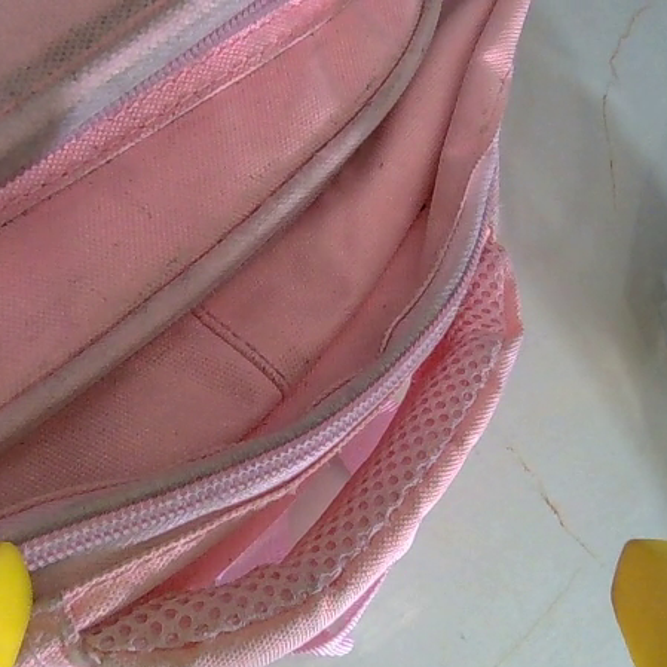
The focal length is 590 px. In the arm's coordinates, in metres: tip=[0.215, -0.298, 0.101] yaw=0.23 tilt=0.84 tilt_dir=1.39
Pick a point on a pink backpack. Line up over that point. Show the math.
Pink backpack: at (179, 326)
Where the gripper would land: (280, 563)
Offset right in the image ≈ -0.021 m
Offset up in the image ≈ 0.046 m
Image right, in the arm's axes = (cos(yaw), sin(yaw)) = (cos(0.23), sin(0.23)) = (0.974, 0.228)
Image up, in the arm's axes = (-sin(yaw), cos(yaw)) = (-0.228, 0.974)
Move = offset right × image right + offset up × image up = -0.021 × (0.974, 0.228) + 0.046 × (-0.228, 0.974) = (-0.031, 0.040) m
New position = tip + move = (0.215, -0.298) + (-0.031, 0.040) = (0.184, -0.258) m
Distance to move = √((-0.031)² + 0.040²) = 0.051 m
Lined up already (within 0.02 m)? 0.051 ≥ 0.02, so no
